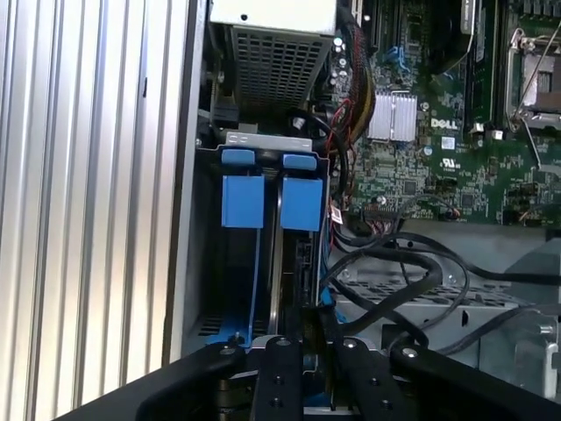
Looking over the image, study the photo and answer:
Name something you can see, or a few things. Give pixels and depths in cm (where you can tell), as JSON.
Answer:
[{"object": "disk", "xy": [302, 204], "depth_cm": 17.7}, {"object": "dark wire plug", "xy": [311, 318]}]

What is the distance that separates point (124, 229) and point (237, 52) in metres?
0.199

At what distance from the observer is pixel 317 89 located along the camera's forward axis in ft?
1.023

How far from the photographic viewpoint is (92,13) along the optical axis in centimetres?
31.6

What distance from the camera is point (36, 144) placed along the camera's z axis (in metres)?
0.306

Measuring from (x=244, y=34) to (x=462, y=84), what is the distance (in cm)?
24.7

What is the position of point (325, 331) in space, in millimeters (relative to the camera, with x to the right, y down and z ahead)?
(16, 40, 120)

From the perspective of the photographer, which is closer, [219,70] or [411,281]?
[219,70]

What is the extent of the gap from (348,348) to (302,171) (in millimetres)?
100

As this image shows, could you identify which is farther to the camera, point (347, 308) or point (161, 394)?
point (347, 308)

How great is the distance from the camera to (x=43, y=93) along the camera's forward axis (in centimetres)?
30.8

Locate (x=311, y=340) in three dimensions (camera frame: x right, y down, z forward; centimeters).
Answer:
(1.2, 4.9, 13.6)

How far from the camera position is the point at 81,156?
1.020ft

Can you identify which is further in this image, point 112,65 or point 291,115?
point 112,65

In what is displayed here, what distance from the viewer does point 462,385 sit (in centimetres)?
8.1

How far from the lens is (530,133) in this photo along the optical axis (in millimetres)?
332

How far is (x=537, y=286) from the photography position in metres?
0.263

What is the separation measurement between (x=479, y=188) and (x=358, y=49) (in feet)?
0.599
